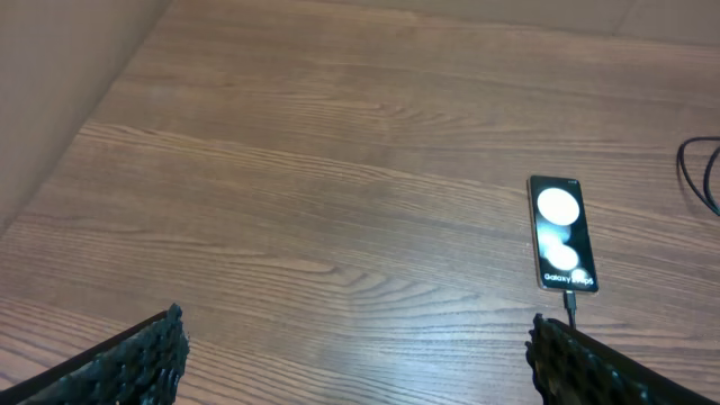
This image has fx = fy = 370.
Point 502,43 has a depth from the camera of 0.668 meters.
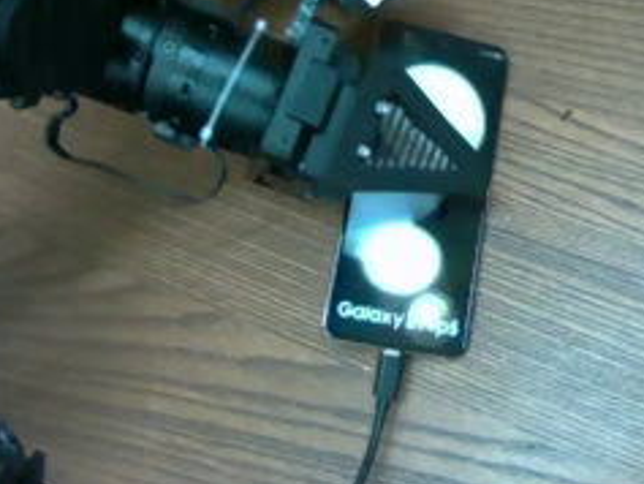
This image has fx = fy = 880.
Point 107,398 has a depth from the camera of 0.486 meters.
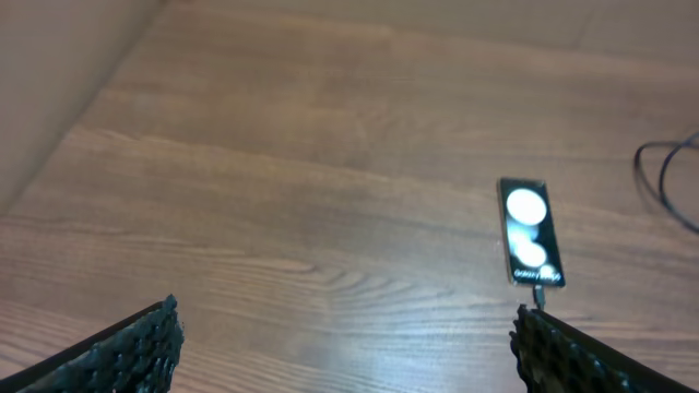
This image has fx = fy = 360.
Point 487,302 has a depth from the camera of 0.453 meters.
